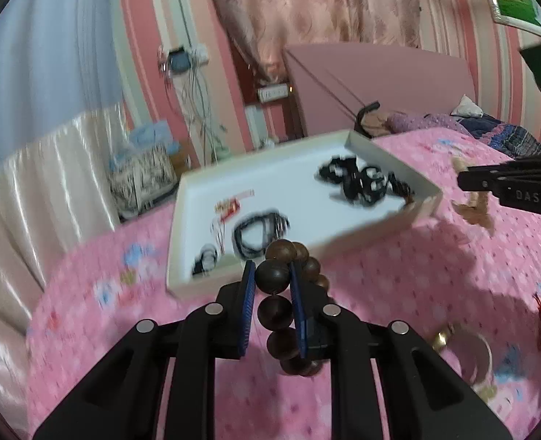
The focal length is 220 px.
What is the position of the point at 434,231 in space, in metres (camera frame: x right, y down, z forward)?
(0.195, 0.016, 0.217)

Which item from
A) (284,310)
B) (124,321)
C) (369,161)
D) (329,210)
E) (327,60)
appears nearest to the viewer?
(284,310)

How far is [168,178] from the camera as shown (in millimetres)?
673

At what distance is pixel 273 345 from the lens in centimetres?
9.8

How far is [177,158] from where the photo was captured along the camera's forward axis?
2.552 feet

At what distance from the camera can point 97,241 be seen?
336 mm

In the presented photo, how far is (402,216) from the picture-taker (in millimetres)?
216

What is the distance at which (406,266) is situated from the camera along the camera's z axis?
7.67 inches

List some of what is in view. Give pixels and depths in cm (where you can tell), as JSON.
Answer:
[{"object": "white bangle", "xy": [487, 359]}, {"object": "beige bracelet", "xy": [477, 209]}, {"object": "dark brown wooden bead bracelet", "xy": [280, 313]}, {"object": "white tray", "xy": [184, 271], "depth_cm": 24.3}]

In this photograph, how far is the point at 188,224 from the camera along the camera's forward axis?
0.31m

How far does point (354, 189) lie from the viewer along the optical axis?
0.27 meters

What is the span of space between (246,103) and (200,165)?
0.39 meters

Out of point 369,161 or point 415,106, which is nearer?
point 369,161

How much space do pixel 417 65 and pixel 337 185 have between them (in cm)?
152.0

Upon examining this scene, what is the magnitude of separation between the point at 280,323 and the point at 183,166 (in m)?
0.82

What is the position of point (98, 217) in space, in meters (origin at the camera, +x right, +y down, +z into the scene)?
(-0.435, -0.003, 0.448)

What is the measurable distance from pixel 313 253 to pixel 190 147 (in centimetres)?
99.7

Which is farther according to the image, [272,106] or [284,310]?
[272,106]
